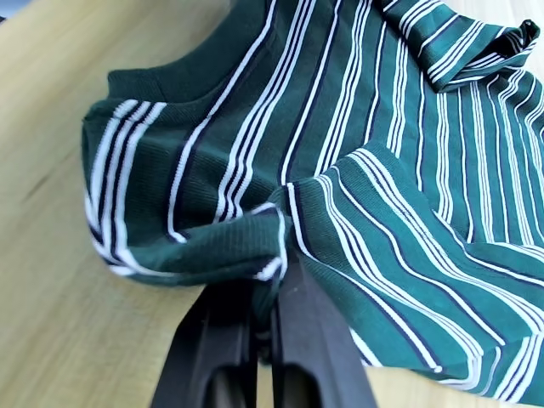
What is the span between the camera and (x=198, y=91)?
106mm

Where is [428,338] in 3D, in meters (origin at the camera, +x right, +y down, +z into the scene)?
(0.068, 0.051, 0.112)

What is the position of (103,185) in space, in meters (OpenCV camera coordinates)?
(-0.057, -0.012, 0.088)

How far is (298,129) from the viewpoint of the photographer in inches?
4.88

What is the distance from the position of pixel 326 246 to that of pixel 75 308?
9.4 cm

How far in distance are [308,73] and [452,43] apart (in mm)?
157

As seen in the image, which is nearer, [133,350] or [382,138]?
[133,350]

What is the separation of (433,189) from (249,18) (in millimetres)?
137

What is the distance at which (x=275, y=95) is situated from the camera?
0.123 meters

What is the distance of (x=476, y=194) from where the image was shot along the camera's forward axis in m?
0.171

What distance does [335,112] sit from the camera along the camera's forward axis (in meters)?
0.138

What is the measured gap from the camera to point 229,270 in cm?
6.8

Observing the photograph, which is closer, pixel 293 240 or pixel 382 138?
pixel 293 240

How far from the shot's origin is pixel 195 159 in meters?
0.090

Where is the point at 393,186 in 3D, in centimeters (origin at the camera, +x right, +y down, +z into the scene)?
(6.1, -1.7, 12.9)

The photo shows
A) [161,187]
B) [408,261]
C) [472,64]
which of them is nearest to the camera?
[161,187]

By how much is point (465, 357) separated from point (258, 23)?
189 millimetres

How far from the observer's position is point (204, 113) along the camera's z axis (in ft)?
0.336

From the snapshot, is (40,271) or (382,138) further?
(382,138)

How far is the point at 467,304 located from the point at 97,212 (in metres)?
0.165

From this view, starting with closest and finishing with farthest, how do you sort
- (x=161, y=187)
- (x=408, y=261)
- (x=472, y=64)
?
1. (x=161, y=187)
2. (x=408, y=261)
3. (x=472, y=64)

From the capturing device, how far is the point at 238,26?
12.7cm

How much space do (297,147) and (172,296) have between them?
0.083 meters
